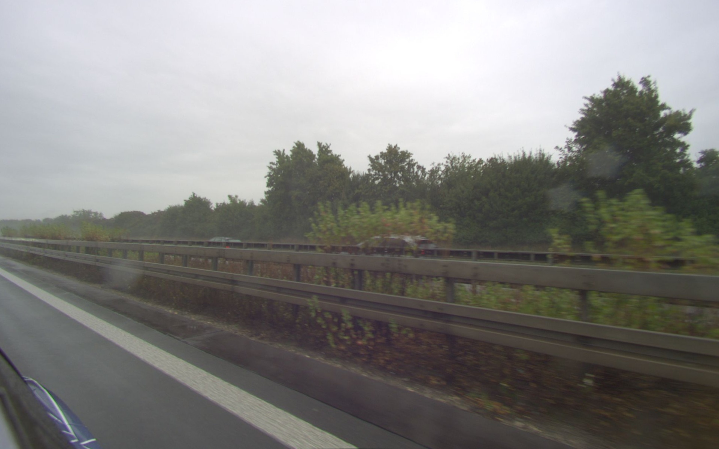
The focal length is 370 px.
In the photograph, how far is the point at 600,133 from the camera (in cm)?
2507

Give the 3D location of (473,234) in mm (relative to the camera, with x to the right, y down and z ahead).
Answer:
(9228, 884, 28959)

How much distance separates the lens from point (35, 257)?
1999 centimetres

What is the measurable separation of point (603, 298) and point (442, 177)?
30.6 metres

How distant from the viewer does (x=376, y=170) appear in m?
34.6

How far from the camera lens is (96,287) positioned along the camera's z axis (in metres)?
10.5

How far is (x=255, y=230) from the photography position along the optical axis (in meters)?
50.1

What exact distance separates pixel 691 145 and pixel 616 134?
4983 millimetres

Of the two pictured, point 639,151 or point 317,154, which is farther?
point 317,154

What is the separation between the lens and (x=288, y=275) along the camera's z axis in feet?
31.9

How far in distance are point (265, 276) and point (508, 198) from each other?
73.8 feet

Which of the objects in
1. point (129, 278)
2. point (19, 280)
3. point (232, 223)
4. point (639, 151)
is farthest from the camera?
point (232, 223)

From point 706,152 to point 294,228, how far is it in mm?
36323

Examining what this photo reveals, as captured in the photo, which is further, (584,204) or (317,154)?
(317,154)

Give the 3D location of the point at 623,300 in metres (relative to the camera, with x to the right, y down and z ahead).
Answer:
(2.29, 0.64, 3.18)

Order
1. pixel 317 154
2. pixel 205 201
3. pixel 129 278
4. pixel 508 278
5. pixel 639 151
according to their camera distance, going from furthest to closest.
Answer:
pixel 205 201
pixel 317 154
pixel 639 151
pixel 129 278
pixel 508 278

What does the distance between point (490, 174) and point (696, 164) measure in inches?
460

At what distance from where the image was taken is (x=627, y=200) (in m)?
23.6

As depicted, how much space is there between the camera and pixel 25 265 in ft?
59.7

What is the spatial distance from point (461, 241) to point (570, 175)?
9.10m

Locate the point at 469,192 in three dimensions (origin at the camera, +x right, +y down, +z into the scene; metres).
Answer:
(9.44, -2.46, 30.48)

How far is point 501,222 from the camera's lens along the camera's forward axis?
1073 inches

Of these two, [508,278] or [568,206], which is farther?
[568,206]
